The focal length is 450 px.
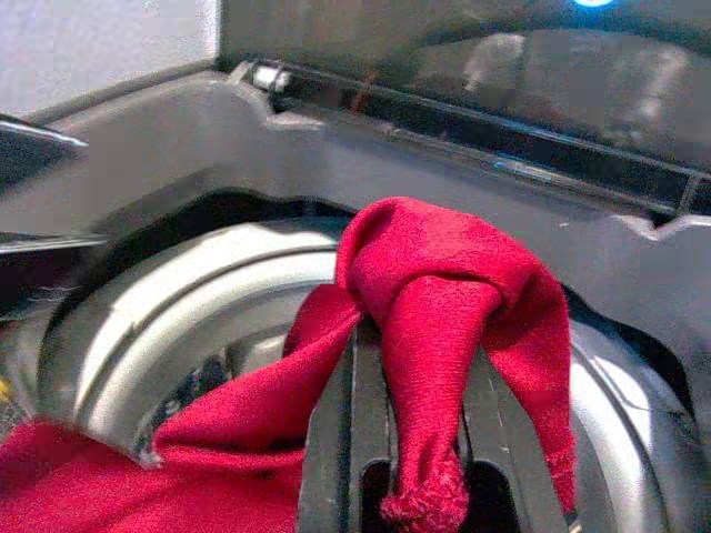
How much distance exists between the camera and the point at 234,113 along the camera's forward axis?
36.1 cm

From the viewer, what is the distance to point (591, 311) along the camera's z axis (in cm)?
35.7

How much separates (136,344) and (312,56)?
0.903 feet

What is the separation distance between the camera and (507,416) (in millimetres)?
70

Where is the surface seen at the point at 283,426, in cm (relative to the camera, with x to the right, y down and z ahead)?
(-1.8, 4.0, 11.0)

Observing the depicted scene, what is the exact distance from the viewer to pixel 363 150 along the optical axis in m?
0.362

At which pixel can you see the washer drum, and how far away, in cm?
[168,322], 37.1 cm

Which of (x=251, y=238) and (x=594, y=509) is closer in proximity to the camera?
(x=594, y=509)

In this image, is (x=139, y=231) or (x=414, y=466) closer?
(x=414, y=466)

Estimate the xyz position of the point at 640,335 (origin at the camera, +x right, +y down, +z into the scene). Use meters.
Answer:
(0.216, 0.057, 0.340)

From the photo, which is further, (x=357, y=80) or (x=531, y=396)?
(x=357, y=80)

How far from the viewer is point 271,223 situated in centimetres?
42.4

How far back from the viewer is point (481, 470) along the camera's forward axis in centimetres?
6.5

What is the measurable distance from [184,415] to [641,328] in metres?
0.330

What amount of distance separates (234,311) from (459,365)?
364 millimetres

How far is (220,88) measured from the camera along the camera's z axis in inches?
13.72

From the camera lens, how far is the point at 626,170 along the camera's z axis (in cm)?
29.8

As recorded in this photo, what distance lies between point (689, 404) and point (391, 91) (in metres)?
0.312
